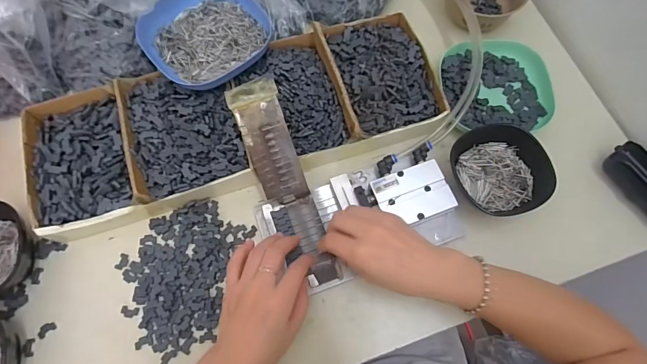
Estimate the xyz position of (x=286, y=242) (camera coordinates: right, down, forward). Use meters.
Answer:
(-0.037, 0.062, 0.369)

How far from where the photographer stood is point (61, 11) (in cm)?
47.3

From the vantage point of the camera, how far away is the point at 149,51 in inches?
17.61

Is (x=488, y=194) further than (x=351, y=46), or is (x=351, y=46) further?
(x=351, y=46)

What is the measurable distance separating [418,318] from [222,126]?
0.31m

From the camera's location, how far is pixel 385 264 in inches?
12.75

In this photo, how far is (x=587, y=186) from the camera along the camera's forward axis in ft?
1.45

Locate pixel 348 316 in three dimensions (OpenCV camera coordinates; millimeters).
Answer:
(29, 148, 396)

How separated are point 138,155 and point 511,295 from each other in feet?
1.36

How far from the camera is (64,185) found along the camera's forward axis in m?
0.43

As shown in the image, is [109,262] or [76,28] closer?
[109,262]

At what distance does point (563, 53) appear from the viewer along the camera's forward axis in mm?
509

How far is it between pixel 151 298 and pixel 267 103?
0.25m

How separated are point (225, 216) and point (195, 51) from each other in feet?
0.67

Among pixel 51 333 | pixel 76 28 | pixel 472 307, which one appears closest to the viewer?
pixel 472 307

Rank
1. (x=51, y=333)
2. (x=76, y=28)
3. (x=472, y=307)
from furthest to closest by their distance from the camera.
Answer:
1. (x=76, y=28)
2. (x=51, y=333)
3. (x=472, y=307)

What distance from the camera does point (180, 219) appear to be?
436mm

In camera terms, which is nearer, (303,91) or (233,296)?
(233,296)

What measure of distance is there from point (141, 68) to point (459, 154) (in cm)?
40.6

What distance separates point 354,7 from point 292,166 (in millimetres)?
253

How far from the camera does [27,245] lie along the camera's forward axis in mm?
390

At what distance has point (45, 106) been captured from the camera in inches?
18.10

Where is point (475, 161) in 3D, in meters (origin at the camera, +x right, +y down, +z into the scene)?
(0.181, -0.023, 0.429)
